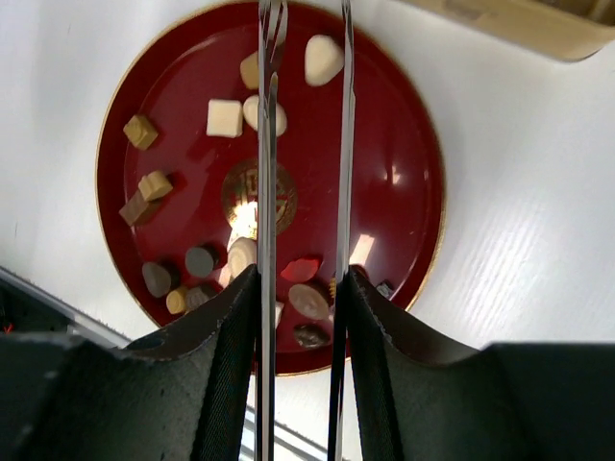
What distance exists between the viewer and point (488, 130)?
266 millimetres

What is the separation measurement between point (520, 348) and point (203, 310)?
79mm

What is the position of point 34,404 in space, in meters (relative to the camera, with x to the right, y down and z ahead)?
(-0.023, 0.014, 0.031)

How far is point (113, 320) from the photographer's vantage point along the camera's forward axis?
39.2 cm

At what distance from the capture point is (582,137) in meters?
0.251

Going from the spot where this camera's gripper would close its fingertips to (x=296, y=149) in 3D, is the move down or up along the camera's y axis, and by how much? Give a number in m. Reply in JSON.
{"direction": "up", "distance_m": 0.083}

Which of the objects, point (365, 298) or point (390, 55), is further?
point (390, 55)

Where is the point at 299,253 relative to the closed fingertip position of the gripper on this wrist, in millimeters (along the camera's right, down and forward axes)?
(-5, 1, 167)

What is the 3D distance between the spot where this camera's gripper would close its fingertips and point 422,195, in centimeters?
16.5

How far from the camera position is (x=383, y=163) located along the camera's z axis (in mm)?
286

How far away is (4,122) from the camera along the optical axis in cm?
39.1

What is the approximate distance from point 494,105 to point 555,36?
0.054m

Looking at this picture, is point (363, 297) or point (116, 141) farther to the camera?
point (116, 141)

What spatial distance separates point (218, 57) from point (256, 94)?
4.6 cm

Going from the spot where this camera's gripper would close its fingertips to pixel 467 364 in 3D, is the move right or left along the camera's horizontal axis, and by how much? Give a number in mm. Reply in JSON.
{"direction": "right", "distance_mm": 20}

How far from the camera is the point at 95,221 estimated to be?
378mm

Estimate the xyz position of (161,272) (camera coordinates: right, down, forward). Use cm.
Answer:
(-13.3, 3.8, 33.9)

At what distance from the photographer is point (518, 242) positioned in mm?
272

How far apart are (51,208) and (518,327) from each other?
0.453m

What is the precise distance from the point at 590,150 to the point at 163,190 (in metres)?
0.328

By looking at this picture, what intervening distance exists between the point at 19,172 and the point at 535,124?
0.484 metres

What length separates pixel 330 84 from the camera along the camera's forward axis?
28.7 centimetres

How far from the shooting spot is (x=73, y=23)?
347 millimetres

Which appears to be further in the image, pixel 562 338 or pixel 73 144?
pixel 73 144

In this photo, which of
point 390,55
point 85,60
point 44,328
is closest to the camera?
point 390,55

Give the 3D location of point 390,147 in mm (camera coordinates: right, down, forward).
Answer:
(61, -62, 283)

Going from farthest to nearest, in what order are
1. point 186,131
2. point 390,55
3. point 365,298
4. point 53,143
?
point 53,143
point 186,131
point 390,55
point 365,298
